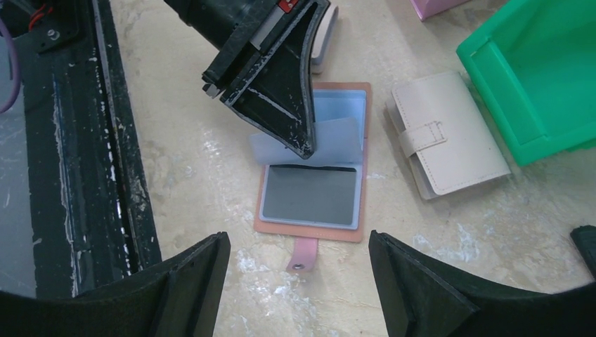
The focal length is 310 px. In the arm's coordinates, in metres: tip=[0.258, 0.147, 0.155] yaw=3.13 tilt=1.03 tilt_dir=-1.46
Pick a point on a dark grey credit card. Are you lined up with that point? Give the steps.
Dark grey credit card: pixel (313, 193)
Going straight down, the gripper lands at: (330, 253)
Gap right in the picture ≈ -0.015 m
Gap up in the picture ≈ 0.058 m
Picture right, in the arm's axes = (cos(yaw), sin(yaw)) = (cos(3.13), sin(3.13)) = (-1.000, 0.012)
Picture up, in the arm's axes = (-sin(yaw), cos(yaw)) = (-0.012, -1.000)
Move = gap right × picture right + gap up × picture up = -0.015 × (-1.000, 0.012) + 0.058 × (-0.012, -1.000) = (0.014, -0.058) m
Goal = tip + move = (0.258, 0.147) + (0.014, -0.058) = (0.272, 0.089) m
Distance to move = √(0.014² + (-0.058)²) = 0.060 m
Lined up (within 0.02 m)? 0.060 ≥ 0.02, so no
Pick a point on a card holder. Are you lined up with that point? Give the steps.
Card holder: pixel (309, 230)
Going straight down, the gripper lands at: (330, 253)
Gap right in the picture ≈ -0.019 m
Gap up in the picture ≈ 0.022 m
Picture right, in the arm's axes = (cos(yaw), sin(yaw)) = (cos(3.13), sin(3.13)) = (-1.000, 0.012)
Picture up, in the arm's axes = (-sin(yaw), cos(yaw)) = (-0.012, -1.000)
Move = gap right × picture right + gap up × picture up = -0.019 × (-1.000, 0.012) + 0.022 × (-0.012, -1.000) = (0.019, -0.022) m
Goal = tip + move = (0.258, 0.147) + (0.019, -0.022) = (0.277, 0.125) m
Distance to move = √(0.019² + (-0.022)²) = 0.029 m
Lined up (within 0.02 m)? 0.029 ≥ 0.02, so no
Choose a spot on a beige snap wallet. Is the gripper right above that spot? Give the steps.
Beige snap wallet: pixel (450, 133)
Going straight down, the gripper lands at: (330, 253)
Gap right in the picture ≈ 0.109 m
Gap up in the picture ≈ 0.096 m
Picture right, in the arm's axes = (cos(yaw), sin(yaw)) = (cos(3.13), sin(3.13)) = (-1.000, 0.012)
Picture up, in the arm's axes = (-sin(yaw), cos(yaw)) = (-0.012, -1.000)
Move = gap right × picture right + gap up × picture up = 0.109 × (-1.000, 0.012) + 0.096 × (-0.012, -1.000) = (-0.110, -0.095) m
Goal = tip + move = (0.258, 0.147) + (-0.110, -0.095) = (0.148, 0.052) m
Distance to move = √((-0.110)² + (-0.095)²) = 0.145 m
Lined up (within 0.02 m)? 0.145 ≥ 0.02, so no
